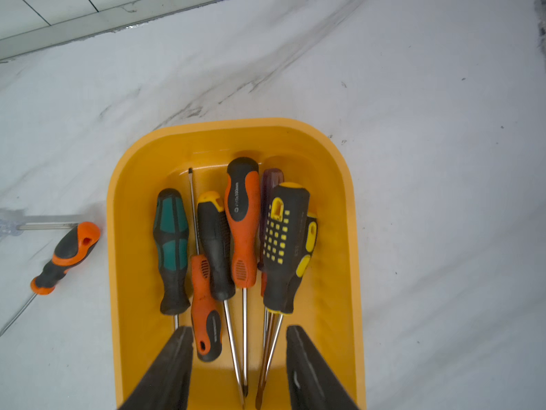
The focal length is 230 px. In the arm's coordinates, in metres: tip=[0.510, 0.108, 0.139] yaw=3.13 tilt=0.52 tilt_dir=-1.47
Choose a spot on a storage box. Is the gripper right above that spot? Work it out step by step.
Storage box: at (121, 250)
Spot straight below the gripper: (248, 279)
Error right in the picture: about -0.090 m
Error up in the picture: about 0.025 m
Picture right, in the arm's axes = (cos(yaw), sin(yaw)) = (cos(3.13), sin(3.13)) = (-1.000, 0.012)
Picture up, in the arm's axes = (-sin(yaw), cos(yaw)) = (-0.012, -1.000)
Move = error right * picture right + error up * picture up = -0.090 * (-1.000, 0.012) + 0.025 * (-0.012, -1.000) = (0.090, -0.026) m
Target = tip + move = (0.510, 0.108) + (0.090, -0.026) = (0.600, 0.082) m
Length of the move = sqrt(0.090^2 + (-0.026)^2) = 0.094 m
Lined up (within 0.02 m)? 0.094 >= 0.02, so no
